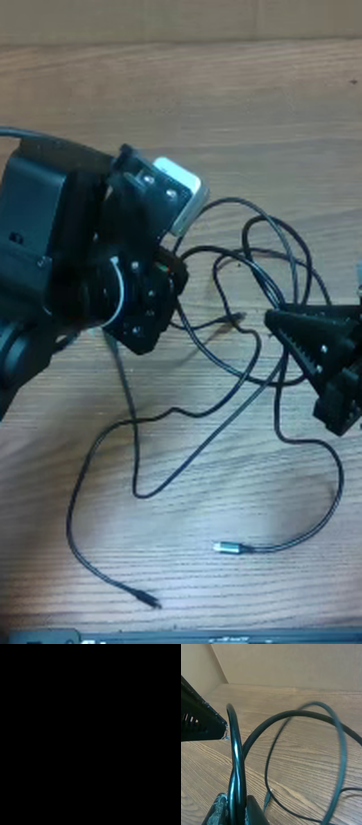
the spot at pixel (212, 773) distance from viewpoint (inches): 21
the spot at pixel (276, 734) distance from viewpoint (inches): 22
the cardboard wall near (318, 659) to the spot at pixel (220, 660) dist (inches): 21
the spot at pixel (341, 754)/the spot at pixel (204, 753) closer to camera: spot at pixel (341, 754)
